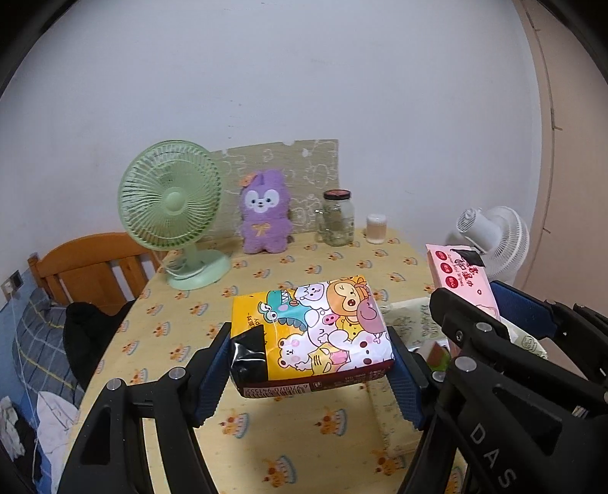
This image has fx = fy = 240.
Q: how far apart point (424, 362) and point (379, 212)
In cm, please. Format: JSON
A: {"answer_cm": 71.3}
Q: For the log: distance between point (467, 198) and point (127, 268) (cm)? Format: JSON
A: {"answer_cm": 130.3}
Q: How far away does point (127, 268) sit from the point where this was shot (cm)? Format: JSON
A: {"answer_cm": 68.2}
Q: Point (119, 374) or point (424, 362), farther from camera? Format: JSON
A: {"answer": "point (119, 374)"}
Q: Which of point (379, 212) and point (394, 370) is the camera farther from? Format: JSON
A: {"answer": "point (379, 212)"}
